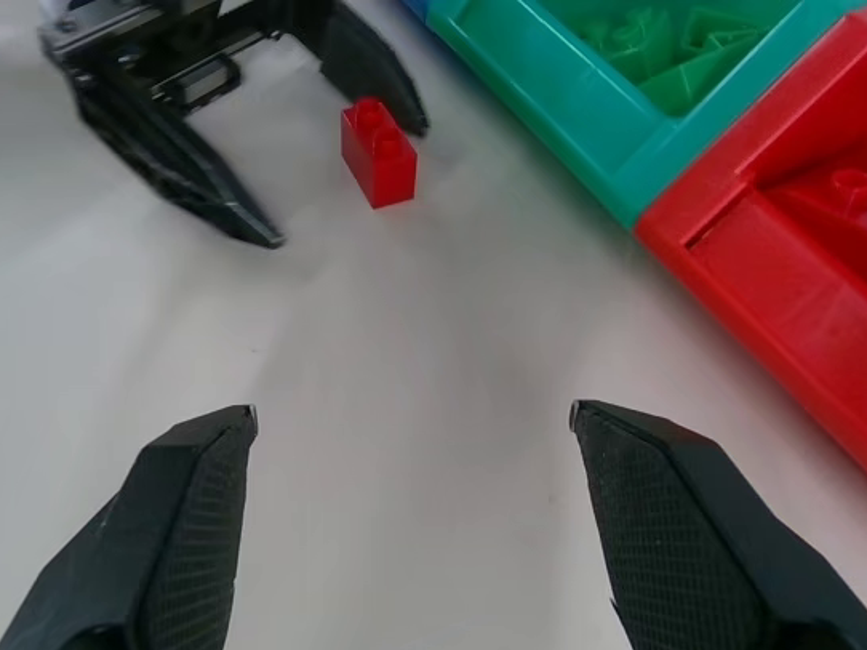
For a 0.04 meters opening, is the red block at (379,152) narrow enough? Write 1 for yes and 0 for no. 1
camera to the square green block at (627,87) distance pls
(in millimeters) Close to 188 millimeters.
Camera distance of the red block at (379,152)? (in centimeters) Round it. I'd say 21 centimeters.
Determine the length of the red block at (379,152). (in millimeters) It measures roughly 35 millimeters.
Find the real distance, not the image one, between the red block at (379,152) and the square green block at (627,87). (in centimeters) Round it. Straight line: 8 centimeters.
